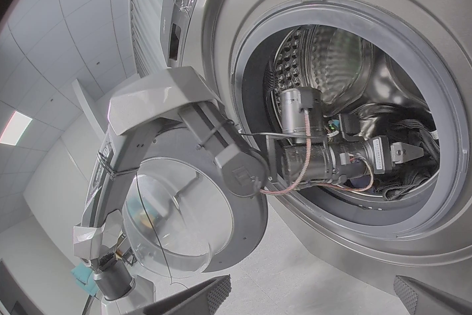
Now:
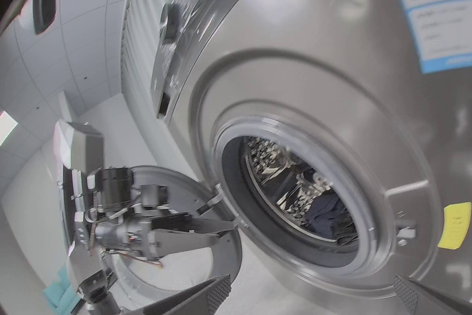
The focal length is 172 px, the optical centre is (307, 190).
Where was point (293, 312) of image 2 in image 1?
[321, 281]
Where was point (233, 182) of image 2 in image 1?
[255, 121]
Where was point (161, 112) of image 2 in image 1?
[171, 56]
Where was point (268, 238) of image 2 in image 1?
[298, 193]
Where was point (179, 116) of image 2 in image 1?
[192, 49]
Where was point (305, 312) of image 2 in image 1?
[335, 281]
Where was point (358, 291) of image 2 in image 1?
[408, 256]
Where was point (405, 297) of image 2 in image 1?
on the gripper
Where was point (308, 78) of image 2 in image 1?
out of view
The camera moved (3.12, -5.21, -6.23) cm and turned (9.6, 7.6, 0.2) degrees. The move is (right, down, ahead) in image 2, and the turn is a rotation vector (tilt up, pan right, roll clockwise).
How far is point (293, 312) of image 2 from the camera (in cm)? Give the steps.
Match in image 1: (321, 281)
Lens distortion: too large to triangulate
Depth by eye ≈ 56.4 cm
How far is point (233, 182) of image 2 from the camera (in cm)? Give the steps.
Match in image 1: (255, 121)
Lens distortion: small
Without the rotation = (255, 121) rotated by (-9.6, -7.6, -0.2) degrees = (232, 150)
Shift in y = 150 − 182 = -32 px
Pixels from centre = 150 − 190 = -40 px
Depth = (focal length × move down − pixels from centre × move ahead) / shift = (172 × (-5.21) − (-40) × (-6.23)) / (-32) = (-896.12 − 249.2) / (-32) = -1145.32 / (-32) = 35.8 cm
